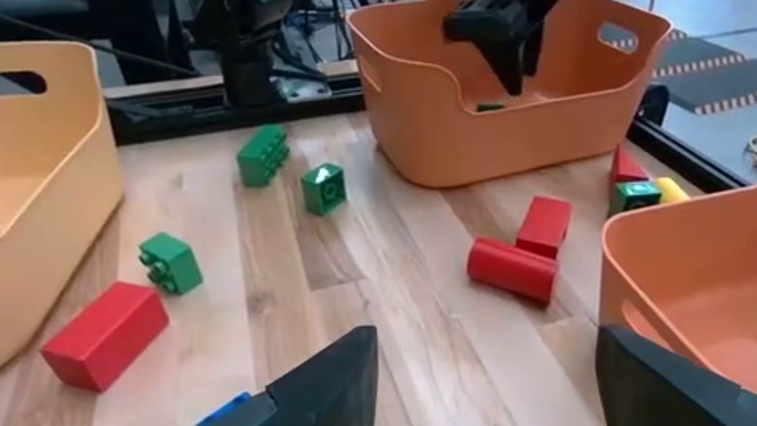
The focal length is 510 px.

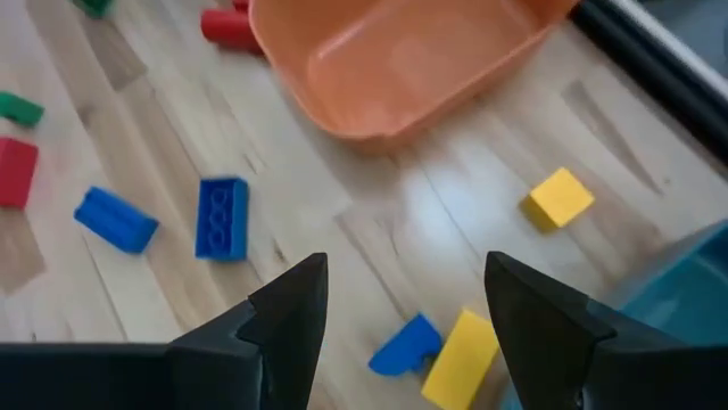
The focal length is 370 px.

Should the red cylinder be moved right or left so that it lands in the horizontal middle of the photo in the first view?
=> Left
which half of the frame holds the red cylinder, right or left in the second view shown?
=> Left
